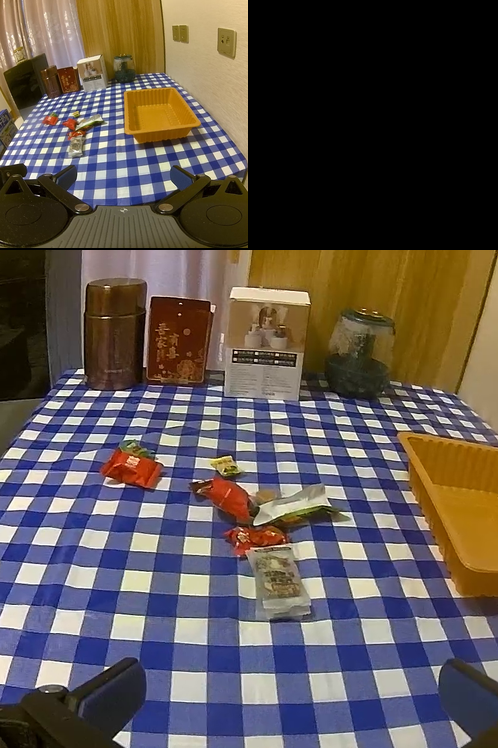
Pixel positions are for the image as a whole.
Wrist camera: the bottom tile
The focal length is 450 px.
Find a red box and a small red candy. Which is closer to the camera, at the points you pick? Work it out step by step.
Red box: pixel (179, 340), depth ≈ 70.3 cm
Small red candy: pixel (255, 537), depth ≈ 45.5 cm
Compare the depths: 45.5 < 70.3
Closer: small red candy
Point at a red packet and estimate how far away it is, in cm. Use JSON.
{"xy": [132, 468], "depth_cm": 50.5}
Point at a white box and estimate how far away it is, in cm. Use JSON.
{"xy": [268, 342], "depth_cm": 69.7}
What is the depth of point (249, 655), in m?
0.363
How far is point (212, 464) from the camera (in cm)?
57.6
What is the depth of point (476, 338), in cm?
86.7
